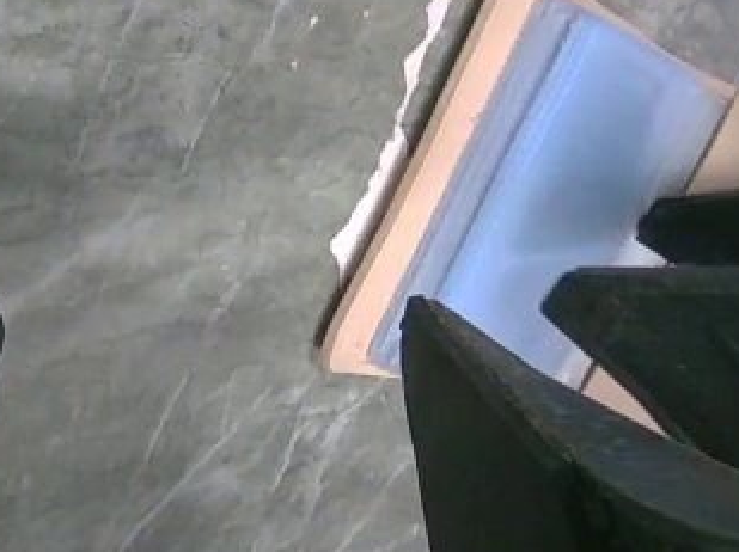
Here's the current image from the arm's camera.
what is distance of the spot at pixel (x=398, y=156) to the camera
21.8 centimeters

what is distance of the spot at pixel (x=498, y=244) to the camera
24.2 centimeters

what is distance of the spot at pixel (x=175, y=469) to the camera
21.8 centimeters

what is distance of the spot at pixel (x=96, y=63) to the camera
16.1 centimeters

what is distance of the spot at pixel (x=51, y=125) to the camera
16.1 centimeters

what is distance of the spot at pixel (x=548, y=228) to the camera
24.9 centimeters

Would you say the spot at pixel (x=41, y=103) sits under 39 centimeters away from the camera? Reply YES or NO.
YES

